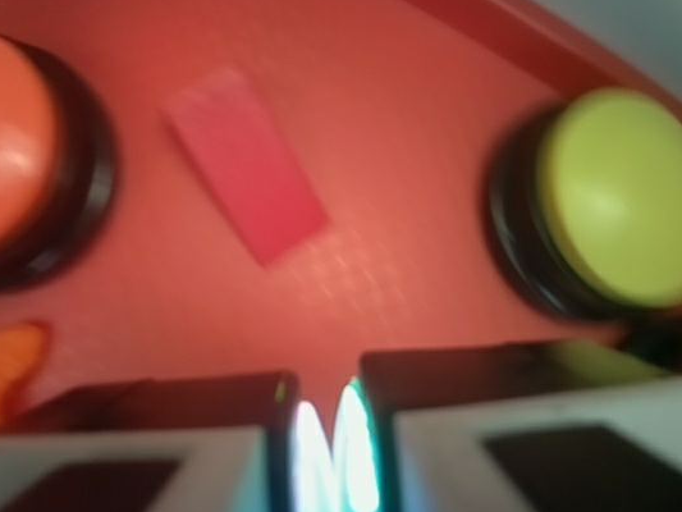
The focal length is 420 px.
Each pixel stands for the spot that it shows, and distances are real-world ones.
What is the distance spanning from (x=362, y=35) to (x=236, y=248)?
0.095m

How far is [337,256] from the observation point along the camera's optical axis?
0.152m

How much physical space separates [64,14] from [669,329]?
0.832 ft

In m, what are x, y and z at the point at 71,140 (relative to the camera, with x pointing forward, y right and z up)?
(0.119, -0.080, 0.034)

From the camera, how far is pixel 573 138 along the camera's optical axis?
133 mm

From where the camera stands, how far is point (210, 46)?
5.97 inches

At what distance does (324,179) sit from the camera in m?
0.153

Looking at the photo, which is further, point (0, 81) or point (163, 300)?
point (163, 300)

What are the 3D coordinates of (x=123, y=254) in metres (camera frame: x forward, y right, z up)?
(0.141, -0.074, 0.001)

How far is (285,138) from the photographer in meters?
0.153

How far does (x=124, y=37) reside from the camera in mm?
147

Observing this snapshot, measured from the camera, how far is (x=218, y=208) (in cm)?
14.7

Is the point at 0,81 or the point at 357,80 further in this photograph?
the point at 357,80

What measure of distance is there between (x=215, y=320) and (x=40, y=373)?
60 millimetres

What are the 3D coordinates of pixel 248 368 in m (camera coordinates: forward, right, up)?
(0.143, -0.031, -0.038)

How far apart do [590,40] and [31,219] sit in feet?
0.684

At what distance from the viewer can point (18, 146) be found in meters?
0.108

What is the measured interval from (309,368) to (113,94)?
11.9 centimetres

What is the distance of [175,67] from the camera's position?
149 mm

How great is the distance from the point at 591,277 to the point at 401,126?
0.278ft
